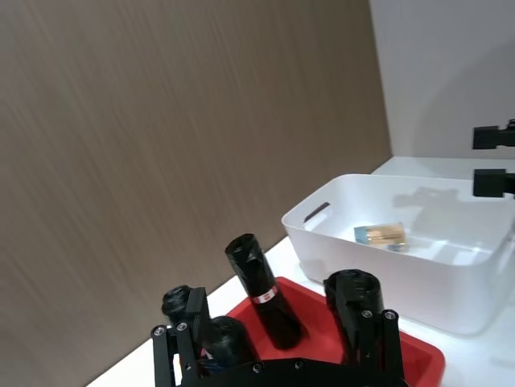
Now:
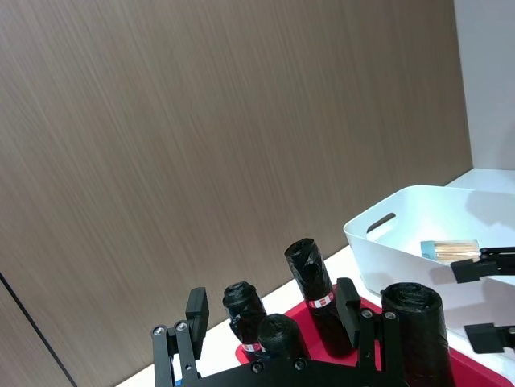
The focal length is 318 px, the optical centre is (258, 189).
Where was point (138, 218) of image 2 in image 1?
[56, 226]
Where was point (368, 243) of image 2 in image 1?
[307, 233]
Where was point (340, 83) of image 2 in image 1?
[272, 75]
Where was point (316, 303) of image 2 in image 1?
[260, 299]
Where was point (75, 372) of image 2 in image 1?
out of view
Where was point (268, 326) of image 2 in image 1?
[212, 330]
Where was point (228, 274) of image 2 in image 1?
[165, 277]
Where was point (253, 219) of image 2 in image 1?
[190, 217]
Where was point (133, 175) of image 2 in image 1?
[46, 177]
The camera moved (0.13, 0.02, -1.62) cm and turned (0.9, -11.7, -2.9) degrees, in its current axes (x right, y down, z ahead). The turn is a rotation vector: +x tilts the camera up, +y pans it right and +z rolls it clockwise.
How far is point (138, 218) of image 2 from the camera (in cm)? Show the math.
In image 1: (56, 226)
Lens distortion: small
Without the rotation = (56, 226) rotated by (-0.9, 11.7, 2.9) degrees = (136, 219)
Parallax in x = 136 − 138 = -2 px, too small to triangulate
Depth ≈ 49.1 cm
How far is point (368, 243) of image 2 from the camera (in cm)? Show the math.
In image 1: (307, 233)
Lens distortion: small
Without the rotation = (307, 233) rotated by (-0.9, 11.7, 2.9) degrees = (374, 245)
Parallax in x = 374 − 368 = 6 px, too small to triangulate
Depth ≈ 46.2 cm
